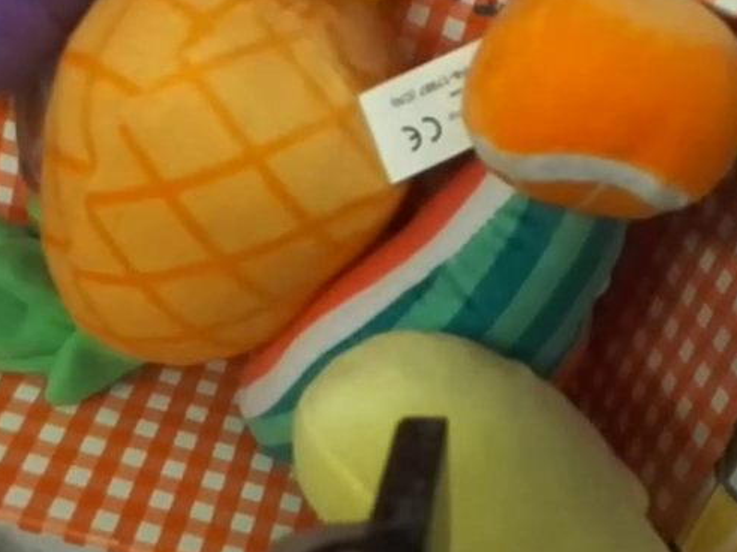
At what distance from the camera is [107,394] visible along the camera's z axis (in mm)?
308

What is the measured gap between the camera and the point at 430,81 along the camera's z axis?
23.3cm

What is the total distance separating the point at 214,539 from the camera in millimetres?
283

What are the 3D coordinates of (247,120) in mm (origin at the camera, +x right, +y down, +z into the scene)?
(-23, -31, 225)

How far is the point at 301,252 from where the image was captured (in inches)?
9.31

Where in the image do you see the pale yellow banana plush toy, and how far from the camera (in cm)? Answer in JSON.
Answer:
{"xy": [537, 512], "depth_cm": 20.5}

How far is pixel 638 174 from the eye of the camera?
0.604ft

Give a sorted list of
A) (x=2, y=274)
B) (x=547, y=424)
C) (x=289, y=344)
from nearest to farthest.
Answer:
(x=547, y=424), (x=289, y=344), (x=2, y=274)

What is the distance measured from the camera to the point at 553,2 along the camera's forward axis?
18.8 cm

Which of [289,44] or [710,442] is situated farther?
[710,442]

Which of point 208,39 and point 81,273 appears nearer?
point 208,39

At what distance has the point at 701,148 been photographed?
0.603 ft

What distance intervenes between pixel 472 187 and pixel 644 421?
0.089 metres

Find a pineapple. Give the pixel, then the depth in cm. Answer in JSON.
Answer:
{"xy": [222, 151], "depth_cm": 22.5}

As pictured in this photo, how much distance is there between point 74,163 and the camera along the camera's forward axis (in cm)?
23.8

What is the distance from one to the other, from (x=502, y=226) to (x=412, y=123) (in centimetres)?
3.0

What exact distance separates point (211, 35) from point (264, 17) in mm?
12

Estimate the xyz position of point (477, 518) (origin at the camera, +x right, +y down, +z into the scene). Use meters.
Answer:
(0.020, 0.045, 0.202)

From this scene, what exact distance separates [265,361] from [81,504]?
0.059 m
